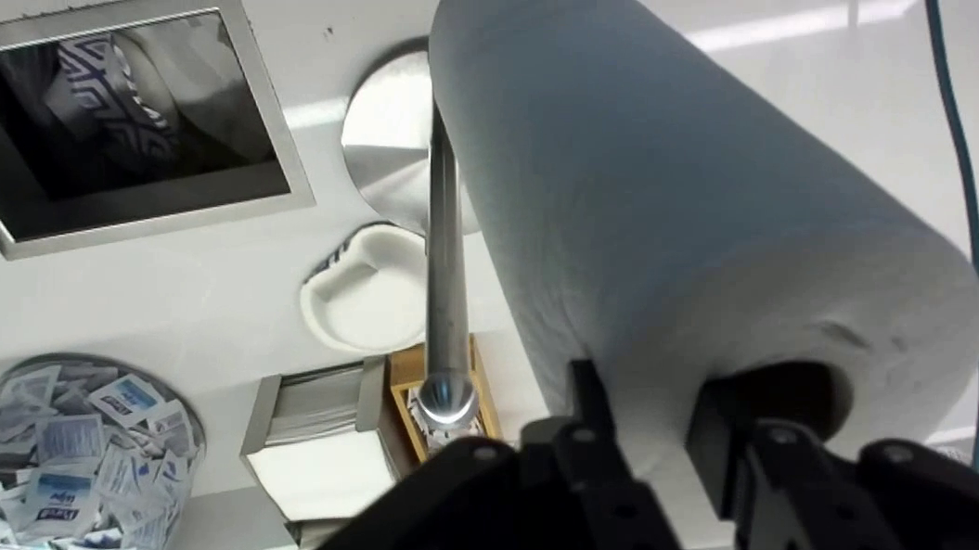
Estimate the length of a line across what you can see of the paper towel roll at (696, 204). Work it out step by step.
Physical size ≈ 8.9 cm
Opposite edges: (534, 369), (784, 116)
Size in pixels = √((784 − 534)² + (369 − 116)²) = 356 px
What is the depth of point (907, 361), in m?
0.154
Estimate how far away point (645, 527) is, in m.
0.094
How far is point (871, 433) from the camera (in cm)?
16.5
